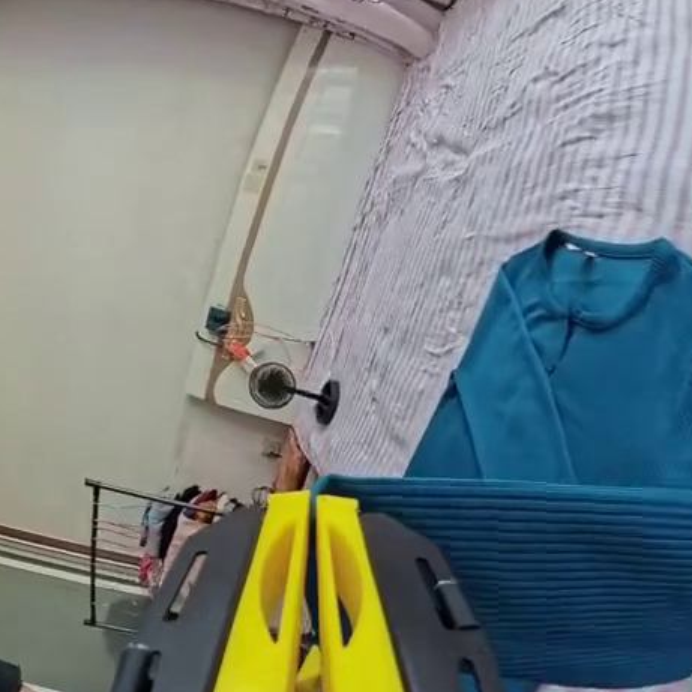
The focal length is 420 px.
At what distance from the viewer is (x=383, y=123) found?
189.4 centimetres

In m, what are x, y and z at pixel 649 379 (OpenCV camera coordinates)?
(0.326, 0.009, 0.400)

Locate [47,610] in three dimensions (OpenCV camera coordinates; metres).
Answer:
(-1.598, 1.254, 1.542)

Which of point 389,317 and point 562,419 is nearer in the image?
point 562,419

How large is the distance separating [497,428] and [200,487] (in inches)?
76.37

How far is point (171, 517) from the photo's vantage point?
72.66 inches

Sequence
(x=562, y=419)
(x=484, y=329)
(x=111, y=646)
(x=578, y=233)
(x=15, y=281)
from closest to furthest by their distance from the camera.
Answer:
(x=562, y=419) < (x=578, y=233) < (x=484, y=329) < (x=111, y=646) < (x=15, y=281)

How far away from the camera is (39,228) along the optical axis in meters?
1.74

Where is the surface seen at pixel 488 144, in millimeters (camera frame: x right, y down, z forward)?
(340, -507, 990)

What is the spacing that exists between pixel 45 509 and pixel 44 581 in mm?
431

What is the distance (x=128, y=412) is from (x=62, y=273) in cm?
77.1

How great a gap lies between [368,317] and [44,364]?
1617 mm

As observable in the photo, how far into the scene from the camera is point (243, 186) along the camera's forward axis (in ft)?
6.11

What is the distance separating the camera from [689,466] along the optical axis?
314 mm

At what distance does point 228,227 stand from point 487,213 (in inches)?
50.67

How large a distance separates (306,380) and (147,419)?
86.1 cm

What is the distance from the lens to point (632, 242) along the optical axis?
487 millimetres

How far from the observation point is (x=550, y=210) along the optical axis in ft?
2.27

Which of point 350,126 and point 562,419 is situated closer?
point 562,419

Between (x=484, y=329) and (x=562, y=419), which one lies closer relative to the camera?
(x=562, y=419)

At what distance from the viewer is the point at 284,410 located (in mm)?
1992

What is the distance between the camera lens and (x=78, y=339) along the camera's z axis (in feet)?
6.08

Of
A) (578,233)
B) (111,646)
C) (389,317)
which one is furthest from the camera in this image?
(111,646)
